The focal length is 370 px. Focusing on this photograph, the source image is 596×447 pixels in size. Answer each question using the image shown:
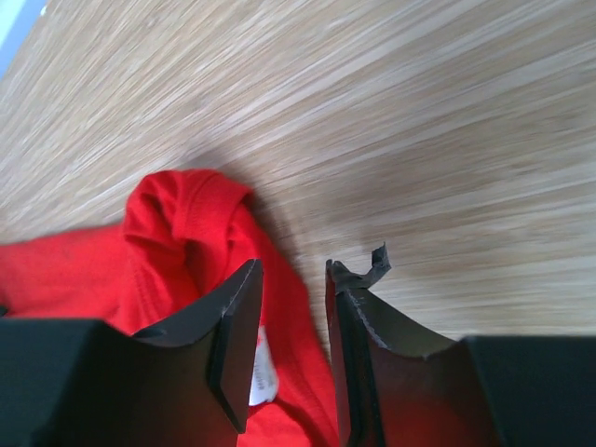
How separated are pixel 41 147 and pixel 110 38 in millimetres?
148

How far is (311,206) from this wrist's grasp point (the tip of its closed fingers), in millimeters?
33

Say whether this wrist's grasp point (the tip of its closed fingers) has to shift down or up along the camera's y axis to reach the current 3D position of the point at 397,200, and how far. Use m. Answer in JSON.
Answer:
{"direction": "up", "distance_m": 0.027}

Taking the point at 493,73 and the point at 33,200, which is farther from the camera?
the point at 33,200

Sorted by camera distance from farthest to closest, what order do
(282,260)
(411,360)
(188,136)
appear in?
(188,136), (282,260), (411,360)

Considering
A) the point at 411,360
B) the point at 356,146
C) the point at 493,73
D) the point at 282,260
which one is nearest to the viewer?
the point at 411,360

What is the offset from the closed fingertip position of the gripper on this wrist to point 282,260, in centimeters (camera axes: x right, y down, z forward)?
(-0.5, 0.0, 3.0)

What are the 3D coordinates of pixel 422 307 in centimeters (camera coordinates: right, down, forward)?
(5.1, 3.5, 15.0)

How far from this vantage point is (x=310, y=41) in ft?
0.48

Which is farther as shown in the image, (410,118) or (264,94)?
(264,94)

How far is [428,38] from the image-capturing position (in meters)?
0.12

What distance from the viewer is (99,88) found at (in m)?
0.24

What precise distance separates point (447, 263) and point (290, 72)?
102 millimetres

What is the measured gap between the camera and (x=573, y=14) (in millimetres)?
101

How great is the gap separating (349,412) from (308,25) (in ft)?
0.46

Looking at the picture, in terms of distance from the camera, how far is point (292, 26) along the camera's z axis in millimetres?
150

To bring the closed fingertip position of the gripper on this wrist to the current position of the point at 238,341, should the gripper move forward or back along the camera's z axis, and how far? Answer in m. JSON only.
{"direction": "back", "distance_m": 0.057}

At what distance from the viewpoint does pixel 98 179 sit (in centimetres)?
27.0

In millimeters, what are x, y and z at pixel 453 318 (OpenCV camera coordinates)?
(61, 38, 144)

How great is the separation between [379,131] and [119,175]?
0.629 ft

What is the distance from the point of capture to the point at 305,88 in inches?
6.06

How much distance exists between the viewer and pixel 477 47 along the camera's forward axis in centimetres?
11.6

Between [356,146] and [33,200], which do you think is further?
[33,200]

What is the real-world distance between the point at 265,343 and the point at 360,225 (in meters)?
0.08

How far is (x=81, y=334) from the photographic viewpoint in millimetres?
33

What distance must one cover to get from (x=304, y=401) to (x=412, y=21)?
0.599ft

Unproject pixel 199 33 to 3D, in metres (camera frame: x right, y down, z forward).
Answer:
(-0.049, -0.094, 0.179)
